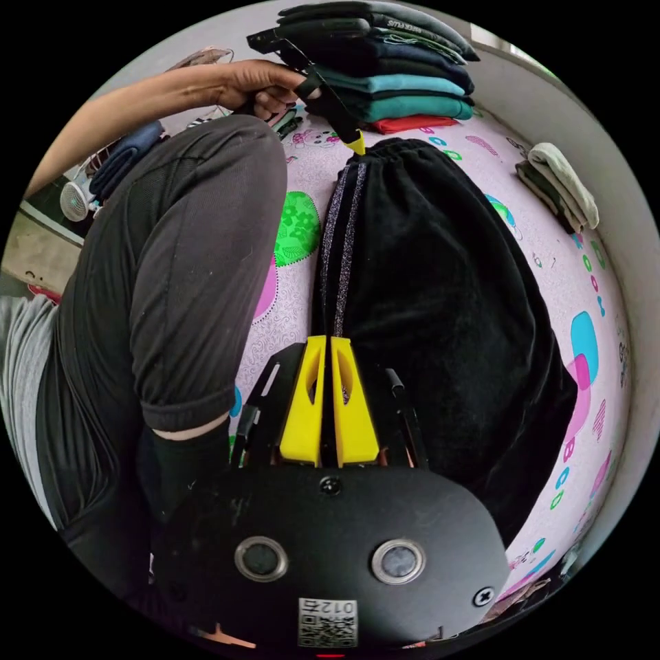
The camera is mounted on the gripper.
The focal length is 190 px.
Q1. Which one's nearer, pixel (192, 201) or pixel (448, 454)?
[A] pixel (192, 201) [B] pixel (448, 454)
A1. A

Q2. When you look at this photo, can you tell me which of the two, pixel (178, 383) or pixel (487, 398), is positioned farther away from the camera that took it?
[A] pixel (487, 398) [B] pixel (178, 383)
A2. A

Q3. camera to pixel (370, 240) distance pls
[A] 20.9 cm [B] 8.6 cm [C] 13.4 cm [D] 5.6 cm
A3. A

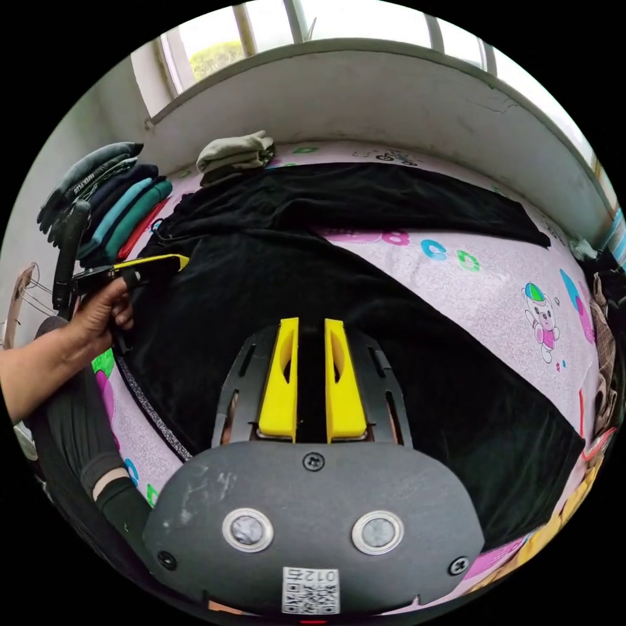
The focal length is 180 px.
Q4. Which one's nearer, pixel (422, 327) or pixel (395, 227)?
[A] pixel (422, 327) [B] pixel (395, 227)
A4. A

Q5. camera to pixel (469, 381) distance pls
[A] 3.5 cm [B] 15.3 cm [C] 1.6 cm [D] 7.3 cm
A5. B

